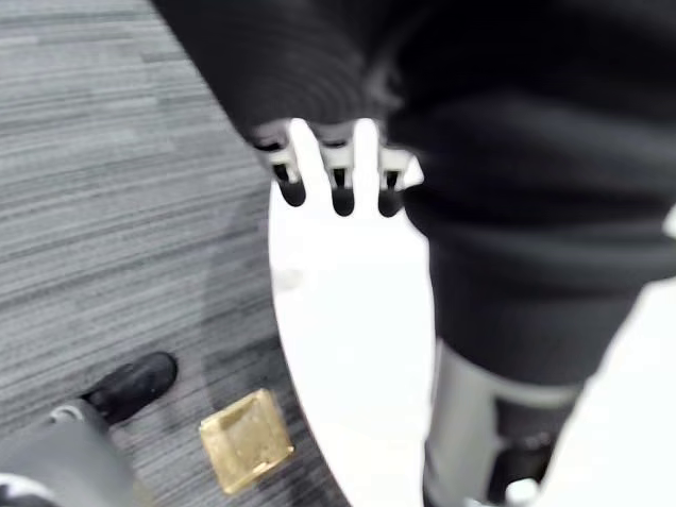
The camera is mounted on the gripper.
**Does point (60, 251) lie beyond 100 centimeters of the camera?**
no

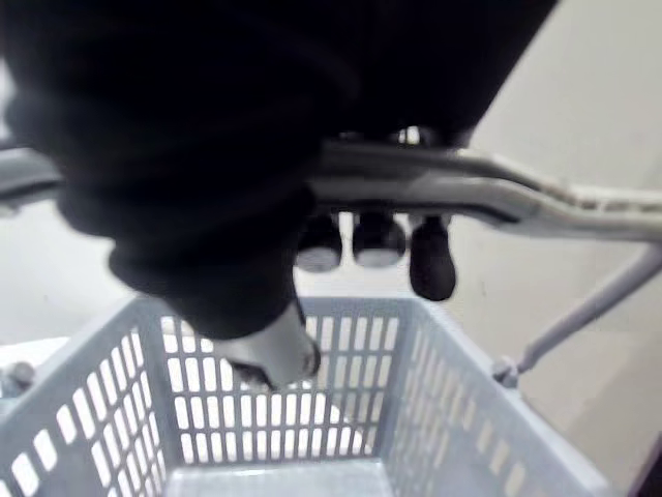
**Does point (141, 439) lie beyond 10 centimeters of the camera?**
yes

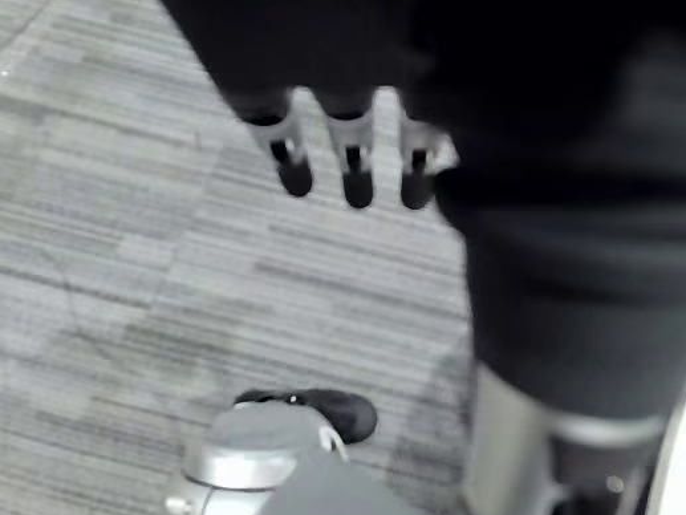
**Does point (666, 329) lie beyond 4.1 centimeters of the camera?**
yes

